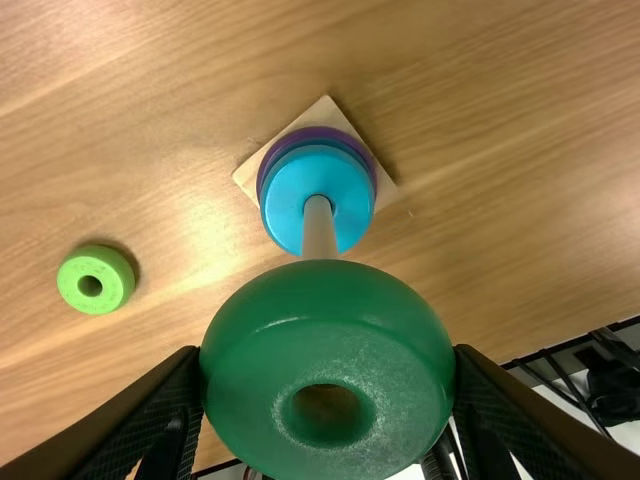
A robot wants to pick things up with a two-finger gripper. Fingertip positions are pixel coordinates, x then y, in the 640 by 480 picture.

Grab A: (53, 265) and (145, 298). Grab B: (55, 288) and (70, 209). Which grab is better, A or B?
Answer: A

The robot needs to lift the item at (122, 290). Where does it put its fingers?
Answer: [[60, 239], [139, 309]]

